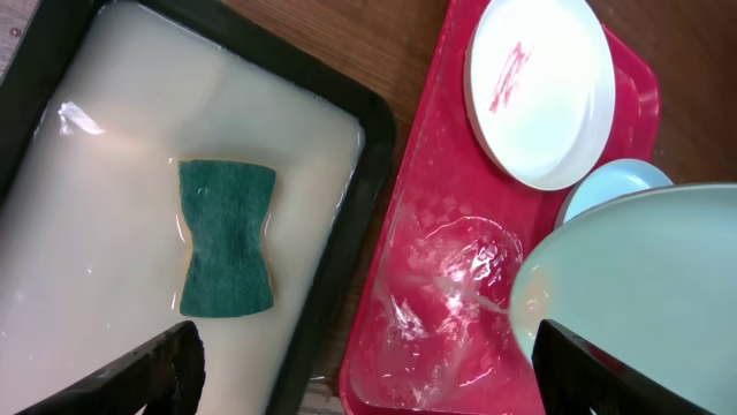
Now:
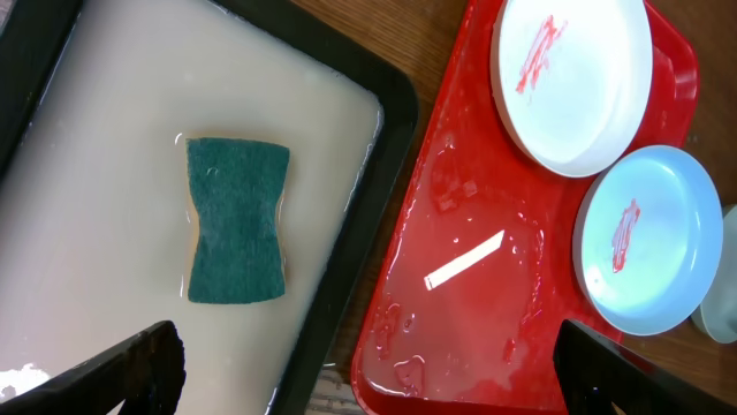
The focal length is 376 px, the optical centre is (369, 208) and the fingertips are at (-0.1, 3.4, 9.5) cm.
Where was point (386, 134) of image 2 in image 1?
[366, 153]
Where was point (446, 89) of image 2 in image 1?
[423, 110]
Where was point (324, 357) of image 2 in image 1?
[312, 368]
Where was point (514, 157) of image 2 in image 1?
[490, 172]
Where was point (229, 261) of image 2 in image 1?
[218, 276]
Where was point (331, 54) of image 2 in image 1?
[312, 80]
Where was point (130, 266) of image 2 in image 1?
[125, 283]
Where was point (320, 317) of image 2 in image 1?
[308, 329]
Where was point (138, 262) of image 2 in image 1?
[132, 278]
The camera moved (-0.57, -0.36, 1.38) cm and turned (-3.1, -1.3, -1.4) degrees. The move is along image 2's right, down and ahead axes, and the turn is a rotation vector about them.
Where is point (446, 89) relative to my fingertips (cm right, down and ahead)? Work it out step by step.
In image 1: (423, 110)
Lens distortion: small
Without the rotation = (423, 110) rotated by (3.1, 1.3, 1.4) degrees = (435, 89)
Parallax in x = 435 - 446 = -11 px
Pixels from centre = 435 - 369 = 66 px
Depth = (focal length · move right - pixels from centre · move ahead) / parallax = (376 · (-0.57) - 66 · 1.38) / (-11) = (-214.32 - 91.08) / (-11) = -305.4 / (-11) = 27.8 cm
Right of the camera = (x - centre x) · depth / focal length = (446 - 369) · 27.8 / 376 = 5.7 cm
Down from the camera = (y - centre y) · depth / focal length = (89 - 208) · 27.8 / 376 = -8.8 cm
Offset = (right, down, depth) - fingertips = (5.7, -8.8, 27.8) - (-0.1, 3.4, 9.5) = (5.8, -12.2, 18.3) cm
Between the fingers? no
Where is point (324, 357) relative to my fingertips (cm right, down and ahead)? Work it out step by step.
In image 1: (312, 368)
Lens distortion: small
Without the rotation = (312, 368) rotated by (3.1, 1.3, 1.4) degrees = (318, 343)
Parallax in y = 343 - 357 = -14 px
Pixels from centre = 343 - 208 = 135 px
Depth = (focal length · move down - pixels from centre · move ahead) / parallax = (376 · (-0.36) - 135 · 1.38) / (-14) = (-135.36 - 186.3) / (-14) = -321.66 / (-14) = 23.0 cm
Right of the camera = (x - centre x) · depth / focal length = (324 - 369) · 23.0 / 376 = -2.8 cm
Down from the camera = (y - centre y) · depth / focal length = (357 - 208) · 23.0 / 376 = 9.1 cm
Offset = (right, down, depth) - fingertips = (-2.8, 9.1, 23.0) - (-0.1, 3.4, 9.5) = (-2.7, 5.7, 13.5) cm
Between the fingers? no
